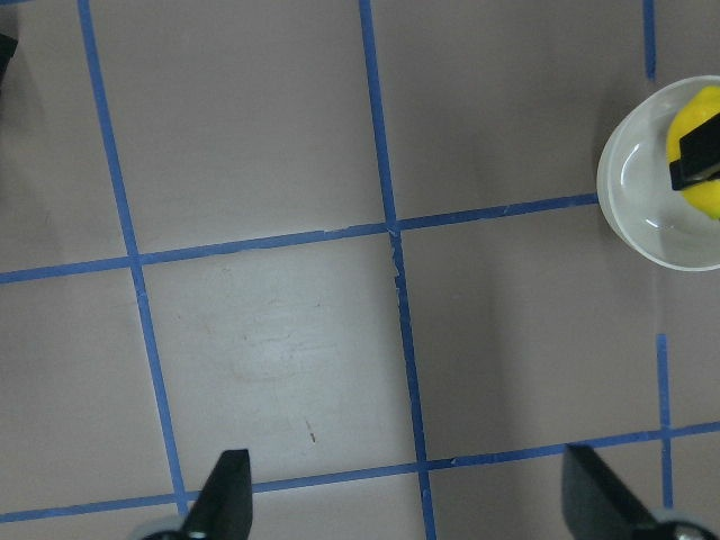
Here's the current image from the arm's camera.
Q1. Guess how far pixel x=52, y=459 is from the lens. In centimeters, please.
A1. 50.9cm

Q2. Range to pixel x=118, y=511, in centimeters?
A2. 51.8cm

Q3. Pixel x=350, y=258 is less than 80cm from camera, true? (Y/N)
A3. Y

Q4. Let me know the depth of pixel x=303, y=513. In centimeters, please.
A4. 52.0cm

